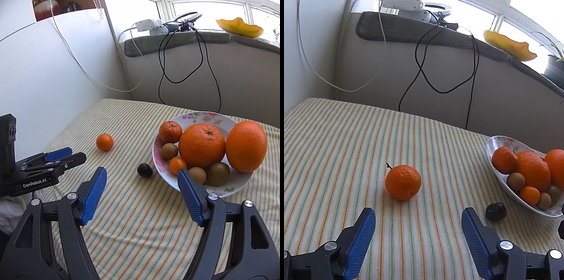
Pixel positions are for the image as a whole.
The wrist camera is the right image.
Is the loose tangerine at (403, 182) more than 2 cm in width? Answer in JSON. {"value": true}
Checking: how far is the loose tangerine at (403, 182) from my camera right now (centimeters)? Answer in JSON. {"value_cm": 16.8}
